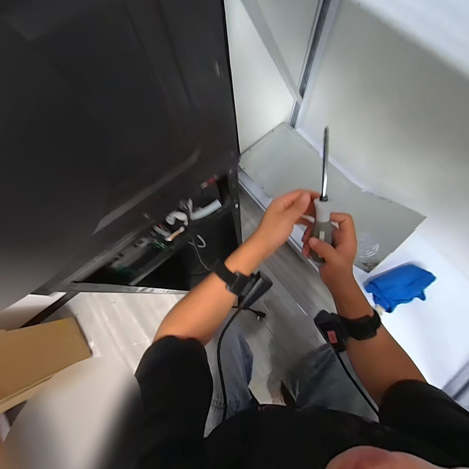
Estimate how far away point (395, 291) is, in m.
0.77
